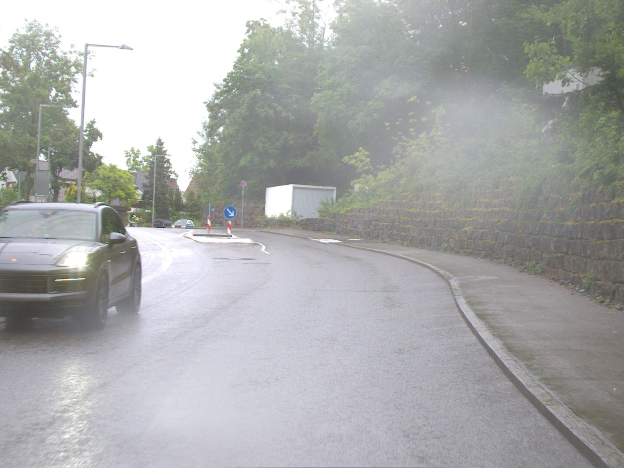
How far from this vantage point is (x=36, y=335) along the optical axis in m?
17.2

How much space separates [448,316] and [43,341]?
295 inches

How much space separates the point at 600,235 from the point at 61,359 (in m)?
14.9

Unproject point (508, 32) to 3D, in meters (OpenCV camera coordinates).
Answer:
(11.62, -11.84, 78.83)

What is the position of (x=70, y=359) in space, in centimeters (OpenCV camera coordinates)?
(-258, 133, 1432)

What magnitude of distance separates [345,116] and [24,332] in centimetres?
5974

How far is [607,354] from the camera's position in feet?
48.5

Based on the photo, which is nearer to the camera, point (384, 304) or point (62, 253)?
point (62, 253)

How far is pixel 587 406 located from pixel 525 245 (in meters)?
29.8

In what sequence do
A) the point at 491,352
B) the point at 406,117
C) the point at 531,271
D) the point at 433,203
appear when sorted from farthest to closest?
the point at 406,117
the point at 433,203
the point at 531,271
the point at 491,352

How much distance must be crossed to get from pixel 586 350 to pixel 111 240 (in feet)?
24.5

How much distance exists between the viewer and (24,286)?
57.6ft

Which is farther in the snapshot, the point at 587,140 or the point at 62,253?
the point at 587,140

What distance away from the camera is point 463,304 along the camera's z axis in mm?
25126

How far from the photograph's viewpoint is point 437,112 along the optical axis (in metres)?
78.0

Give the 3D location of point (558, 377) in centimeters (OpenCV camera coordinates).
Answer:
(236, 136, 1277)

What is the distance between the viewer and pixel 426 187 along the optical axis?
194 ft

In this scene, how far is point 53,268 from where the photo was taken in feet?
56.7

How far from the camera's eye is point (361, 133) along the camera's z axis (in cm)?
7574

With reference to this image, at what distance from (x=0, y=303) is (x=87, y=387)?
18.2 ft

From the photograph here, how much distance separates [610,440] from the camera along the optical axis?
29.4 ft

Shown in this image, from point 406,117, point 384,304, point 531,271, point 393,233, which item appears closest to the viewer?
point 384,304

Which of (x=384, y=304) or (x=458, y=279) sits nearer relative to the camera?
(x=384, y=304)
